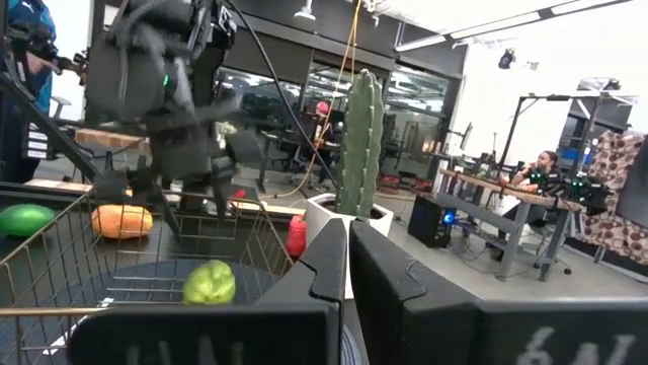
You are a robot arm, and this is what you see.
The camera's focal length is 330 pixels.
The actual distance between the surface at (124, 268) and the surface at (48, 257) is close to 0.106 m.
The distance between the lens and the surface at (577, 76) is 4.472 m.
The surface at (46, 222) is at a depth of 0.509 m.
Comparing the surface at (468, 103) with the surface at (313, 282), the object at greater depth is the surface at (468, 103).
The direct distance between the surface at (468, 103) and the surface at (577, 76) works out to 1.415 m.
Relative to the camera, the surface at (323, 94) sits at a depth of 4.831 m.
